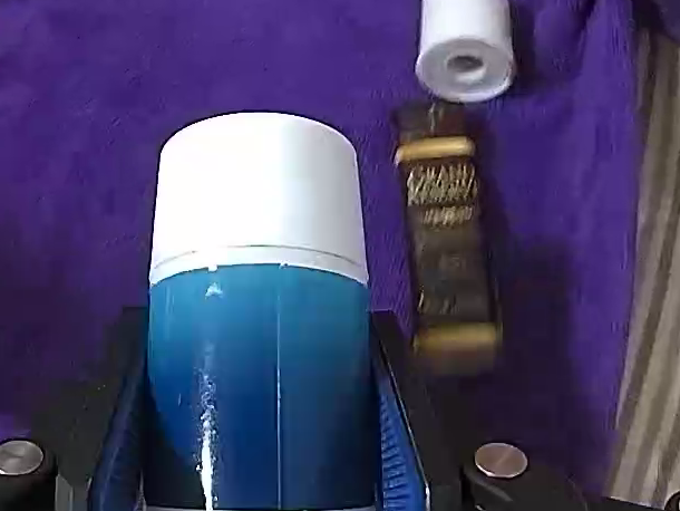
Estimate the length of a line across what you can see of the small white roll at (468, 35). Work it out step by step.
Real size ≈ 2.7 cm
Edges: (420, 35), (511, 35)
Size in pixels = 511 − 420 = 91 px
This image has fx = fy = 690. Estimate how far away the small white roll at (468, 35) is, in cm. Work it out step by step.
Distance = focal length × real size ÷ size in pixels = 690 × 2.7 ÷ 91 = 20.5 cm
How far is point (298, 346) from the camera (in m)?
0.093
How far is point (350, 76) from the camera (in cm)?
21.9
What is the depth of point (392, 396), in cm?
9.3
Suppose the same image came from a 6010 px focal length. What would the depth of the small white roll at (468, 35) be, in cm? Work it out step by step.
Distance = focal length × real size ÷ size in pixels = 6010 × 2.7 ÷ 91 = 178.3 cm
